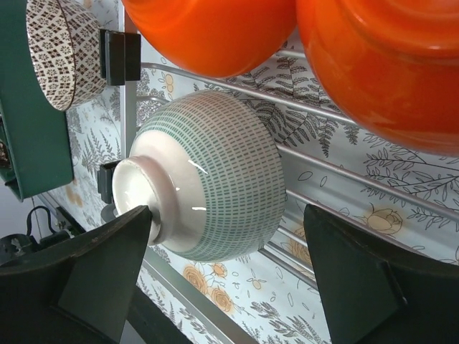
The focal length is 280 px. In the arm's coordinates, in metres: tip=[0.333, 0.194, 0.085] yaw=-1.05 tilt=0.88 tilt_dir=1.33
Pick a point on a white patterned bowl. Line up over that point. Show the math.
White patterned bowl: at (203, 165)
Going straight down, the gripper lands at: (227, 211)
Error right in the picture ≈ -0.001 m
Error up in the picture ≈ 0.029 m
Picture right, in the arm's axes = (cos(yaw), sin(yaw)) = (cos(-1.05), sin(-1.05)) = (0.498, -0.867)
Picture up, in the arm's axes = (-sin(yaw), cos(yaw)) = (0.867, 0.498)
Move = error right · picture right + error up · picture up = -0.001 · (0.498, -0.867) + 0.029 · (0.867, 0.498) = (0.025, 0.015) m
Target = tip + move = (0.333, 0.194) + (0.025, 0.015) = (0.358, 0.209) m
Length of the move = √(0.025² + 0.015²) = 0.029 m
Already lined up (within 0.02 m)? 0.029 ≥ 0.02, so no
